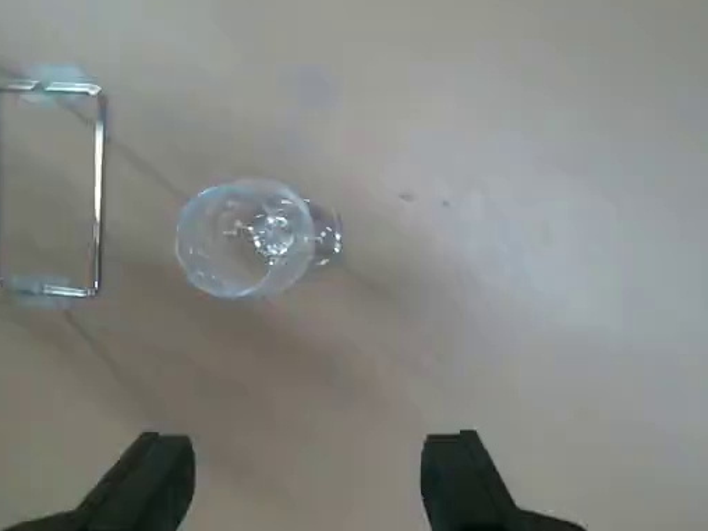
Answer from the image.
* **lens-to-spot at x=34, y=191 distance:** 523 millimetres.
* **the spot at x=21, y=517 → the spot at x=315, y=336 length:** 383 millimetres.
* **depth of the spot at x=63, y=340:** 535 millimetres.
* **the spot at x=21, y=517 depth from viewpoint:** 564 millimetres.
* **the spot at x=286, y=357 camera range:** 510 millimetres.
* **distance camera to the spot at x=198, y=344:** 519 millimetres.
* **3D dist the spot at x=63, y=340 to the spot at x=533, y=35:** 525 millimetres.
